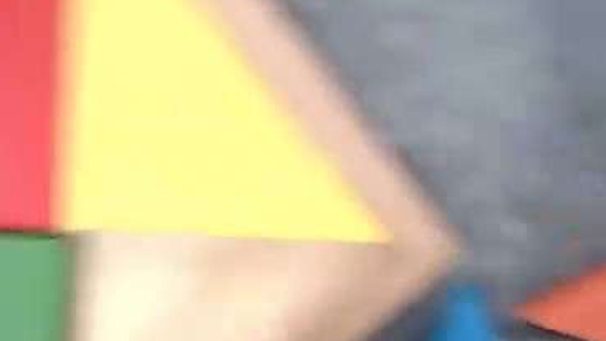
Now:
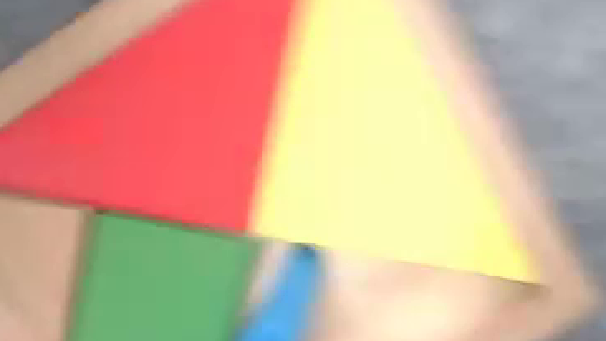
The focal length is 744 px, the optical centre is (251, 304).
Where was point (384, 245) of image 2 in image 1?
[211, 223]
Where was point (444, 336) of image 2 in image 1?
[299, 309]
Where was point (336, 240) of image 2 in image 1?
[156, 223]
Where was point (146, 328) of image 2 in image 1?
out of view
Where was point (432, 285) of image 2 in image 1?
[278, 256]
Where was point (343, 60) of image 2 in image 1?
[128, 24]
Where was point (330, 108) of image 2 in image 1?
[122, 80]
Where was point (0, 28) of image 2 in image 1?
out of view
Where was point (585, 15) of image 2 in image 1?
out of view
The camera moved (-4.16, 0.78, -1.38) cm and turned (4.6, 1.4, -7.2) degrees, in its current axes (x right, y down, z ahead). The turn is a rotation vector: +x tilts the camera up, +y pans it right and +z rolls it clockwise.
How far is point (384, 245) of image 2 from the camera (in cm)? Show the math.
Match in image 1: (211, 223)
Lens distortion: small
Corrected for the turn = (211, 223) rotated by (-4.6, -1.4, 7.2) degrees = (200, 277)
Disparity in x = 200 - 384 = -184 px
Pixels from centre = 200 - 251 = -51 px
Depth = (focal length * move right - pixels from centre * move ahead) / disparity = (744 * (-4.16) - (-51) * (-1.38)) / (-184) = (-3095.04 - 70.38) / (-184) = -3165.42 / (-184) = 17.2 cm
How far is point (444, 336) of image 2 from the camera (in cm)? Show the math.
Match in image 1: (299, 309)
Lens distortion: small
Corrected for the turn = (299, 309) rotated by (-4.6, -1.4, 7.2) degrees = (276, 374)
Disparity in x = 276 - 444 = -168 px
Pixels from centre = 276 - 251 = 25 px
Depth = (focal length * move right - pixels from centre * move ahead) / disparity = (744 * (-4.16) - 25 * (-1.38)) / (-168) = (-3095.04 - (-34.5)) / (-168) = -3060.54 / (-168) = 18.2 cm
